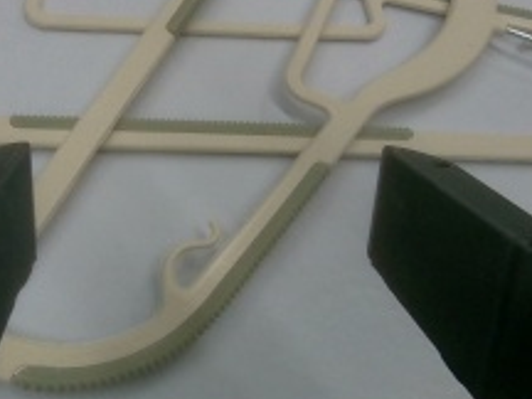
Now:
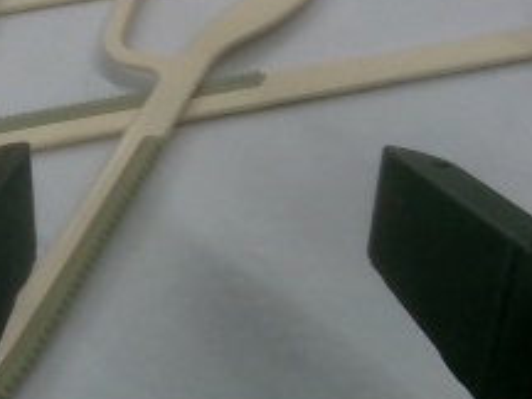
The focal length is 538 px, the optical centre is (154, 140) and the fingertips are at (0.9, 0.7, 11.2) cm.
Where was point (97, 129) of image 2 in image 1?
[275, 147]
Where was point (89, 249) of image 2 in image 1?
[264, 245]
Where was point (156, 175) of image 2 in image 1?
[321, 195]
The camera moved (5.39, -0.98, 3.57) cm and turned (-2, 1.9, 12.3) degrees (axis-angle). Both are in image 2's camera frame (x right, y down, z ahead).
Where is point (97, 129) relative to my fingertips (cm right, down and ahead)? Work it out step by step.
Match in image 1: (275, 147)
Lens distortion: small
With the camera's turn undone = (275, 147) rotated by (2, -1.9, -12.3) degrees = (253, 104)
Parallax in x = 253 - 97 = 156 px
Pixels from centre = 253 - 154 = 99 px
Depth = (focal length * move right - pixels from centre * move ahead) / parallax = (538 * 5.39 - 99 * 3.57) / 156 = (2899.82 - 353.43) / 156 = 2546.39 / 156 = 16.3 cm
Right of the camera = (x - centre x) * depth / focal length = (97 - 154) * 16.3 / 538 = -1.7 cm
Down from the camera = (y - centre y) * depth / focal length = (129 - 140) * 16.3 / 538 = -0.3 cm
Offset = (right, down, depth) - fingertips = (-1.7, -0.3, 16.3) - (0.9, 0.7, 11.2) = (-2.6, -1.0, 5.1) cm
Between the fingers? no
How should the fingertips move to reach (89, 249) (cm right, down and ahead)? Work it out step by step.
Match in image 1: (264, 245)
Lens distortion: small
With the camera's turn undone = (264, 245) rotated by (2, -1.9, -12.3) degrees = (263, 202)
Parallax in x = 263 - 89 = 174 px
Pixels from centre = 263 - 154 = 109 px
Depth = (focal length * move right - pixels from centre * move ahead) / parallax = (538 * 5.39 - 109 * 3.57) / 174 = (2899.82 - 389.13) / 174 = 2510.69 / 174 = 14.4 cm
Right of the camera = (x - centre x) * depth / focal length = (89 - 154) * 14.4 / 538 = -1.7 cm
Down from the camera = (y - centre y) * depth / focal length = (249 - 140) * 14.4 / 538 = 2.9 cm
Offset = (right, down, depth) - fingertips = (-1.7, 2.9, 14.4) - (0.9, 0.7, 11.2) = (-2.6, 2.2, 3.2) cm
Between the fingers? no
